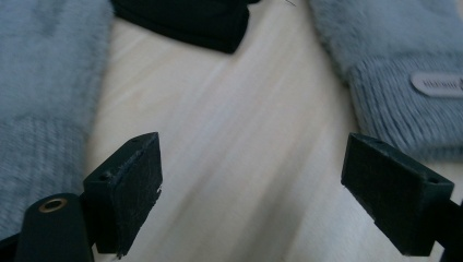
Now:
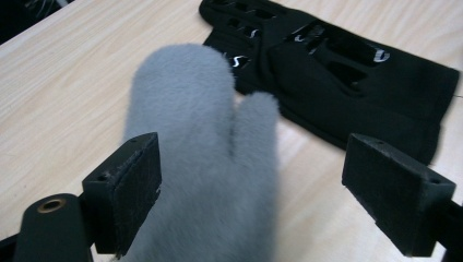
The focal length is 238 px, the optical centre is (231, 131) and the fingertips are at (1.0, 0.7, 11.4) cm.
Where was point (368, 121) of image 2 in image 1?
[192, 7]
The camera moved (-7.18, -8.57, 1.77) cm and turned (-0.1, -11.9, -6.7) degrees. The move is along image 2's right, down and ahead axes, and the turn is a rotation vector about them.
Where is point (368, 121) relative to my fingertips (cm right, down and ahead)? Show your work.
Same point in image 1: (192, 7)
Lens distortion: small
Without the rotation = (192, 7) rotated by (0.1, 11.9, 6.7) degrees = (256, 6)
Parallax in y = 6 - 121 = -115 px
Pixels from centre = 6 - 131 = -125 px
Depth = (focal length * move down - pixels from centre * move ahead) / parallax = (238 * (-8.57) - (-125) * 1.77) / (-115) = (-2039.66 - (-221.25)) / (-115) = -1818.41 / (-115) = 15.8 cm
Right of the camera = (x - centre x) * depth / focal length = (368 - 231) * 15.8 / 238 = 9.1 cm
Down from the camera = (y - centre y) * depth / focal length = (121 - 131) * 15.8 / 238 = -0.7 cm
Offset = (right, down, depth) - fingertips = (9.1, -0.7, 15.8) - (1.0, 0.7, 11.4) = (8.1, -1.4, 4.4) cm
Would closing now pinch that exact spot? no
